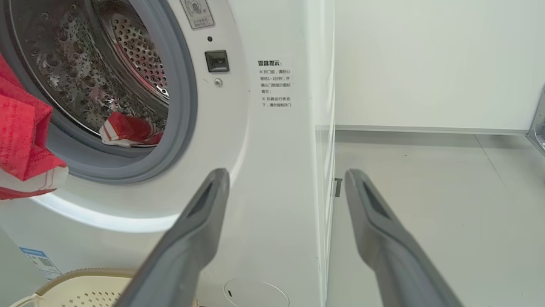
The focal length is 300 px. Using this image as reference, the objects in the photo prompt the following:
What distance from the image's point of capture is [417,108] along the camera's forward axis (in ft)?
2.701

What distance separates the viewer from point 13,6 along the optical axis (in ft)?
1.211

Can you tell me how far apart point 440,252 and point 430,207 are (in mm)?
130

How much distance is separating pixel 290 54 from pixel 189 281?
0.207 m

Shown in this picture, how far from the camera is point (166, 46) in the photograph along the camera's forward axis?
0.269 metres

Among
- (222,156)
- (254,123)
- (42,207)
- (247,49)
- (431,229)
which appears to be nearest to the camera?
(247,49)

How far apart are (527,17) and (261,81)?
0.738 metres

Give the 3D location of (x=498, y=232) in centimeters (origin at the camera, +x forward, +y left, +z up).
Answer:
(61.5, -47.7, -16.8)

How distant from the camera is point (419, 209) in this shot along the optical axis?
2.264 feet

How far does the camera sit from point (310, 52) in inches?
9.44

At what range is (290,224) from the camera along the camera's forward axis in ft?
1.159

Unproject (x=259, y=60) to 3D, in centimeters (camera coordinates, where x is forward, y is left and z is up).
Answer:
(24.7, 1.0, 7.8)

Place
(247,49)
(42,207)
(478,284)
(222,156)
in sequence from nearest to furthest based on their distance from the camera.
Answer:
(247,49)
(222,156)
(42,207)
(478,284)

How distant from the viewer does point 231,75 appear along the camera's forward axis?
27.8cm

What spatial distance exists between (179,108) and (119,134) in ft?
0.624

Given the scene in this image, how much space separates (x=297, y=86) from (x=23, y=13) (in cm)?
40.7

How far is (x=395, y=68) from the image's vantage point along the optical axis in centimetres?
77.0

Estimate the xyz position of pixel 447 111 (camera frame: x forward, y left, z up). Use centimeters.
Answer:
(81.2, -48.4, 11.7)

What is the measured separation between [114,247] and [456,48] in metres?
0.839

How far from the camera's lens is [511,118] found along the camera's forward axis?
2.577ft

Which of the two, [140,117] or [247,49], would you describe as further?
[140,117]

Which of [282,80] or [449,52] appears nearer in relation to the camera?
[282,80]
